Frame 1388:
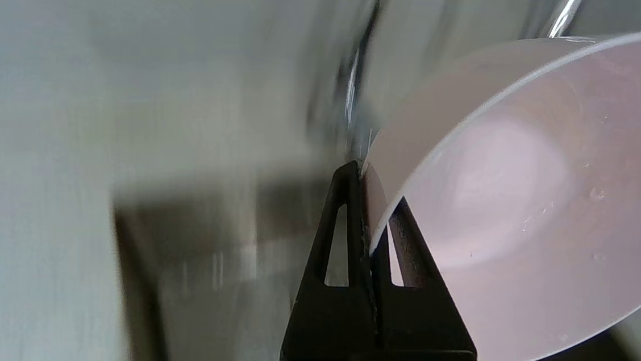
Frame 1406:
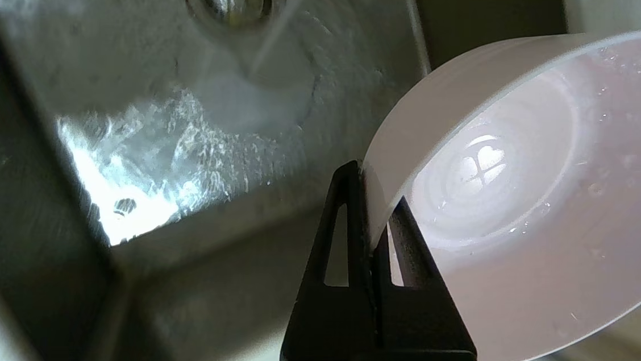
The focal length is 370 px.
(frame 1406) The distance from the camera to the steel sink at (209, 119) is 44.6 cm.
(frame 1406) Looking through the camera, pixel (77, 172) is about 40.0 cm away.
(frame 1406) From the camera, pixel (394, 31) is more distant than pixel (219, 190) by 7.1 cm.
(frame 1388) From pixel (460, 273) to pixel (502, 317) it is 2.7 cm.
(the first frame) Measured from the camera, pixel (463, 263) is 18.3 cm away.
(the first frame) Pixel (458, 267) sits 18.3 cm from the camera.
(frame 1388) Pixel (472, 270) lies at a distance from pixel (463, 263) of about 0.5 cm.
